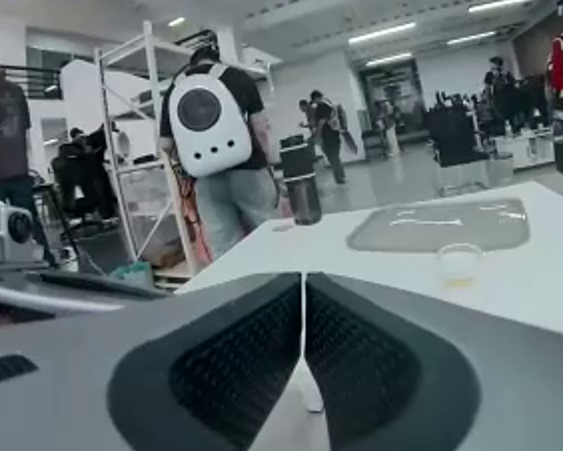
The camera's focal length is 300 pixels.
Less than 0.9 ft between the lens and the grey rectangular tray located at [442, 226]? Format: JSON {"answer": false}
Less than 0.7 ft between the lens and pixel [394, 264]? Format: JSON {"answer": false}
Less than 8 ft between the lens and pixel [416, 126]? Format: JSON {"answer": false}
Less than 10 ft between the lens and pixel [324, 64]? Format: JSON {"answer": false}
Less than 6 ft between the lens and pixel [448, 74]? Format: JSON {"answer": false}
